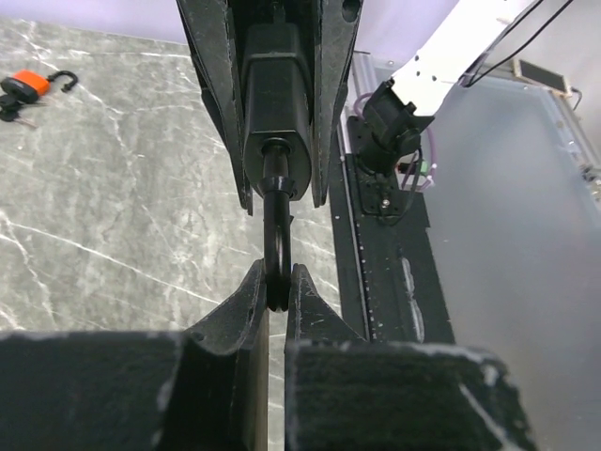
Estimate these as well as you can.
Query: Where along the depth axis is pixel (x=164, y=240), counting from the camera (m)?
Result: Approximately 0.47 m.
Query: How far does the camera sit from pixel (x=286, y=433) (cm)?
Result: 3 cm, roughly.
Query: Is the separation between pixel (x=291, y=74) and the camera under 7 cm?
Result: No
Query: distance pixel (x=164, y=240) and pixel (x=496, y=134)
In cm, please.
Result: Best guess: 65 cm.
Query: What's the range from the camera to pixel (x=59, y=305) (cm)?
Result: Close to 41 cm.
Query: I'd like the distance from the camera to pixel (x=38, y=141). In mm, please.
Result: 502 mm.
